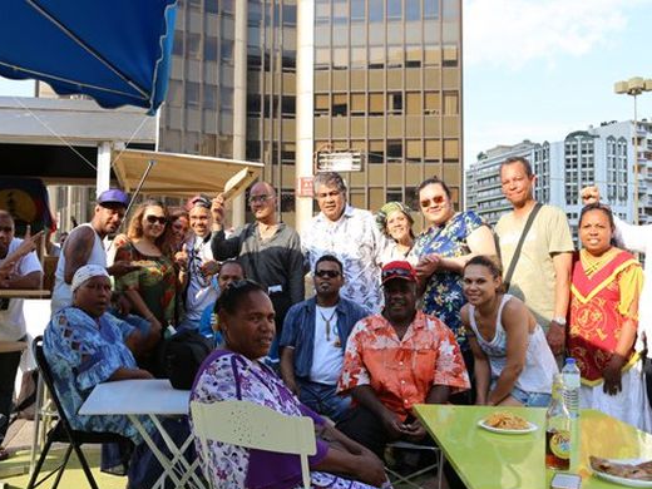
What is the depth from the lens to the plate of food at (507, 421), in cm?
268.9
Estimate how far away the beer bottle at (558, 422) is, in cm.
218.2
